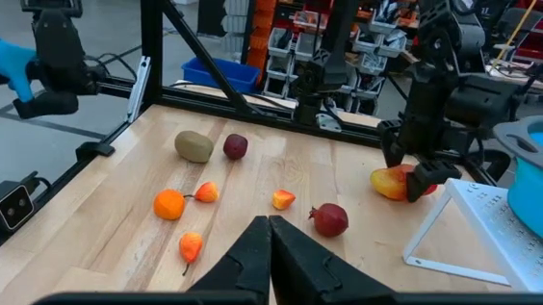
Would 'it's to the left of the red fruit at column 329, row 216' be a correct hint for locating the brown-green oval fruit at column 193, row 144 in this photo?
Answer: Yes
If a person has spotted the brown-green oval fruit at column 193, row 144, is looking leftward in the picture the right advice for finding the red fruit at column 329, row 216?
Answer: No
